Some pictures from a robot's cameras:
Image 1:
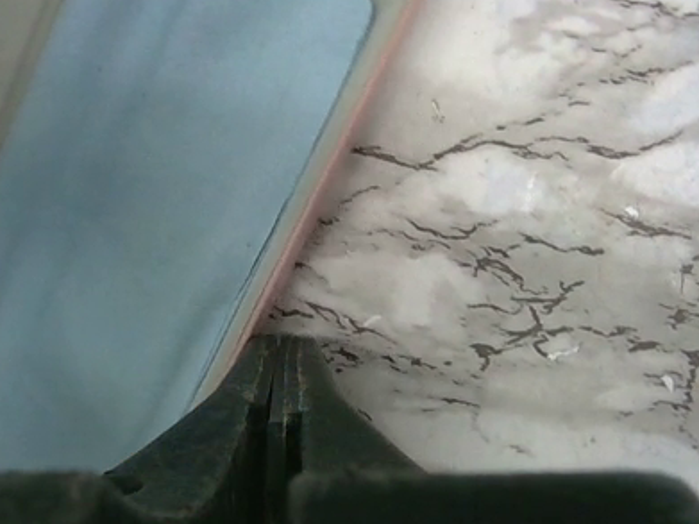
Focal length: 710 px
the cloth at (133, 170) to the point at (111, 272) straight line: 2.3 cm.
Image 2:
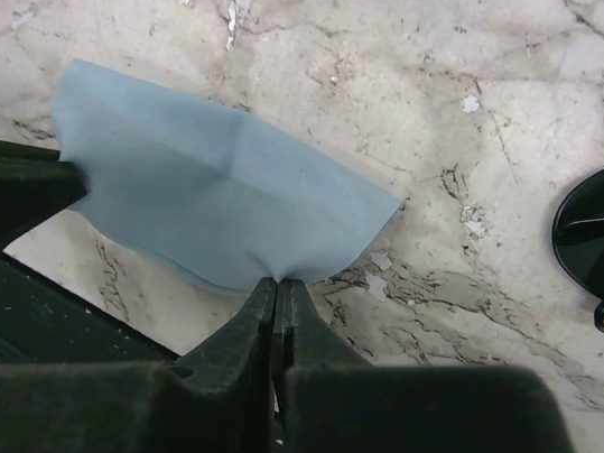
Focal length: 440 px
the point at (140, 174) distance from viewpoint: 15.3 cm.
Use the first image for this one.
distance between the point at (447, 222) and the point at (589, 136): 3.3 cm.
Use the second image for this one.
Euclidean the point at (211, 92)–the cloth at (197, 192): 5.9 cm.
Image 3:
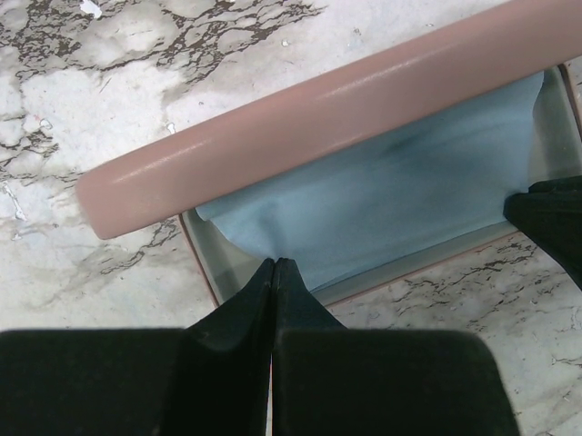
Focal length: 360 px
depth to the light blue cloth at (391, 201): 14.7 cm.
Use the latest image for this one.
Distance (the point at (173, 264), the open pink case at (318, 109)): 10.8 cm.
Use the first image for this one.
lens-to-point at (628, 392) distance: 14.6 cm.
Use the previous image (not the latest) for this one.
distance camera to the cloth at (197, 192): 15.1 cm.
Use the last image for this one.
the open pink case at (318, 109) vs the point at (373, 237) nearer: The open pink case at (318, 109).
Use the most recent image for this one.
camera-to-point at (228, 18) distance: 14.4 cm.
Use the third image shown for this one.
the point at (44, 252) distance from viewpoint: 15.3 cm.
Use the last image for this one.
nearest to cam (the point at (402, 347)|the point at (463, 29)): The point at (402, 347).
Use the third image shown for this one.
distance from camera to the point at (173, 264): 15.6 cm.
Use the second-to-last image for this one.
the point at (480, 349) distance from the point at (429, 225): 5.2 cm.
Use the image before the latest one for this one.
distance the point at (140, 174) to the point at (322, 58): 8.3 cm.
